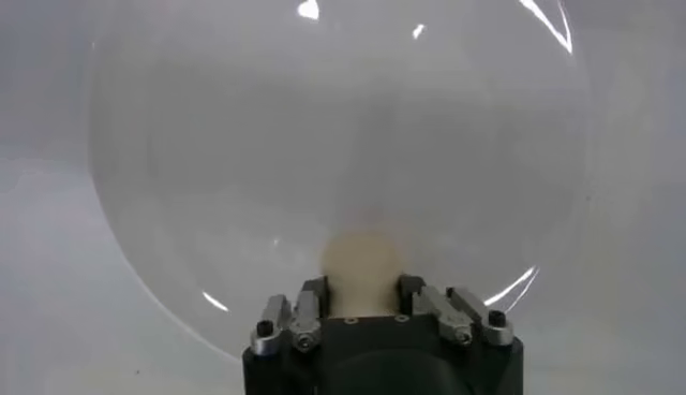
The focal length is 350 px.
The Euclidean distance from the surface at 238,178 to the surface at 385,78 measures 12 cm.
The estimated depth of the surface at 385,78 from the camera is 24 cm.
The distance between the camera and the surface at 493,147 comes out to 25 cm.
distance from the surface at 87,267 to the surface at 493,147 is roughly 28 cm
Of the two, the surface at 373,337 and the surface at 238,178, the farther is the surface at 238,178.
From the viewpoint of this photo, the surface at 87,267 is 23 cm away.
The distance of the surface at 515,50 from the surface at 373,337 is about 21 cm.
